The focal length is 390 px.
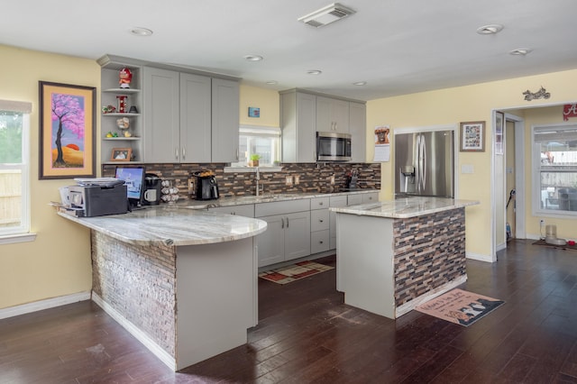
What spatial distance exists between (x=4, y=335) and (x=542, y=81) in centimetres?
598

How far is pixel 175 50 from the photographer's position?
11.6ft

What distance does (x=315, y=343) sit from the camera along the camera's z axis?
2.80 metres

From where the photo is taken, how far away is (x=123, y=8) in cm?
263

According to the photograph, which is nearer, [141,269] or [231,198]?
[141,269]

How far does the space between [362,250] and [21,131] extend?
128 inches

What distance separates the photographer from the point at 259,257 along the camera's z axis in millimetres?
4473

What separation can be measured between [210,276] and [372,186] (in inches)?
175

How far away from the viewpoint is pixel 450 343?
2789mm

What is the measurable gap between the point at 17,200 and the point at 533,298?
4884mm

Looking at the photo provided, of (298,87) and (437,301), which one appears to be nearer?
(437,301)

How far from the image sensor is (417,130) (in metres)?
5.83

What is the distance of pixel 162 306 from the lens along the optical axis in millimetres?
2525

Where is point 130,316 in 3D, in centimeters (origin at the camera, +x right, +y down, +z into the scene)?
(-122, 96, 299)

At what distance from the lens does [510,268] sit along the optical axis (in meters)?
4.81

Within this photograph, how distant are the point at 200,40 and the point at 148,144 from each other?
1.25 m

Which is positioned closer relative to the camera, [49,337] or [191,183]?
[49,337]

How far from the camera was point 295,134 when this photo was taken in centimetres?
539

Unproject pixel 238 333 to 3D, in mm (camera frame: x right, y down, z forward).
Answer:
(-353, 996, 2740)

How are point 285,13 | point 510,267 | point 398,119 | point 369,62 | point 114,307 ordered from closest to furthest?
1. point 285,13
2. point 114,307
3. point 369,62
4. point 510,267
5. point 398,119

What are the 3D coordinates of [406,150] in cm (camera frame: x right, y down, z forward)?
(181, -64, 596)

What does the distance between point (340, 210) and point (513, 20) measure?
2.00m

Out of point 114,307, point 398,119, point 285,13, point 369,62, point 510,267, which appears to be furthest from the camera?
point 398,119
